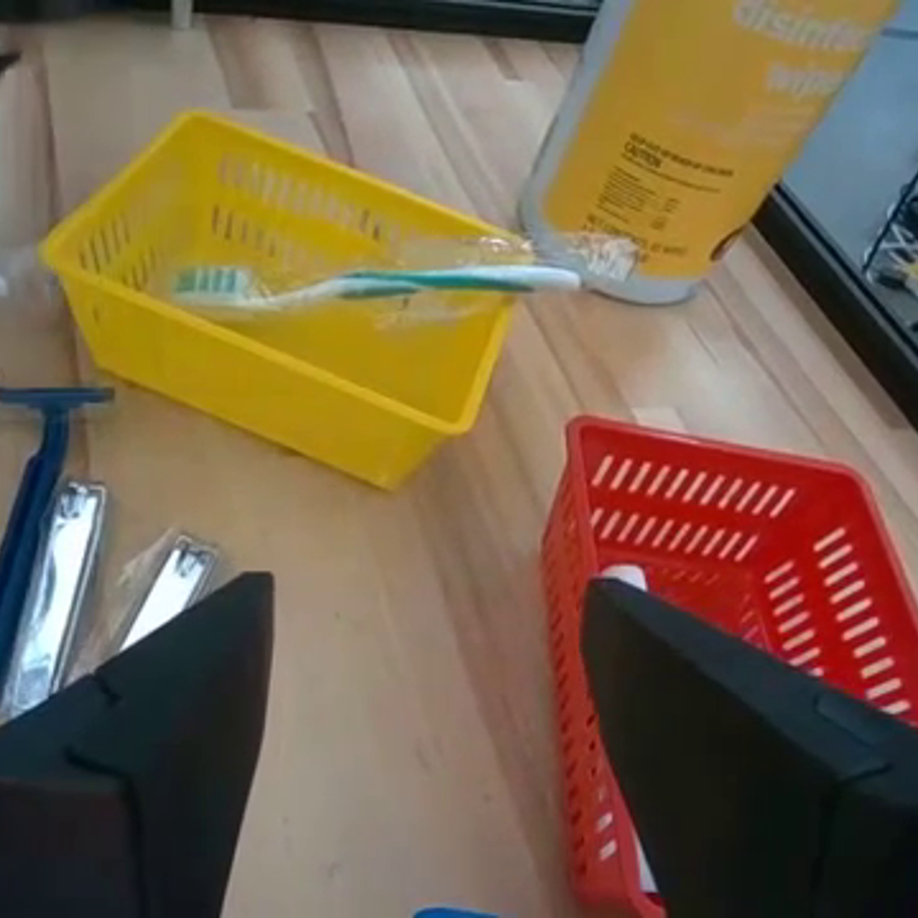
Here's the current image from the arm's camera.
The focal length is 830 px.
To approach the toothbrush @ <212, 289> from its side facing toward the gripper, should you come in from the left or right, in the camera's view? Right
On a round trip from its current spot to the toothbrush @ <212, 289> and back, does the gripper's outbound leg head left in the camera view? Yes
